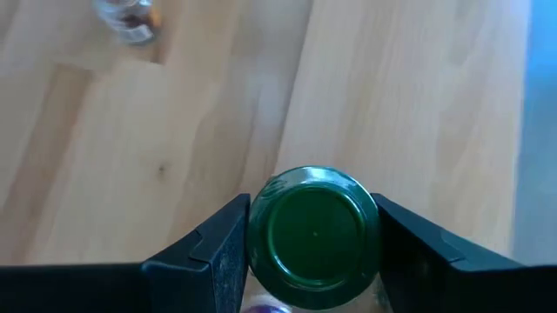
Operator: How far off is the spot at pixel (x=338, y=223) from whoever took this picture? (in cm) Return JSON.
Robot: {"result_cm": 8.3}
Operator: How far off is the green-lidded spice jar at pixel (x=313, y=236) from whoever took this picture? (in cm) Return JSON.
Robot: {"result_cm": 8.4}
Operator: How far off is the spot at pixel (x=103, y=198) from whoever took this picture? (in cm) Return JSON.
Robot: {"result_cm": 22.9}
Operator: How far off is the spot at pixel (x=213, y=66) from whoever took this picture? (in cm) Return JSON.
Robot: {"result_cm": 25.4}
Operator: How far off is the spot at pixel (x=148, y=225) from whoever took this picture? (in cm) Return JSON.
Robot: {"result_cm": 23.0}
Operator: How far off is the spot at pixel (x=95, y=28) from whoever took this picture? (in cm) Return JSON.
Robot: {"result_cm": 24.5}
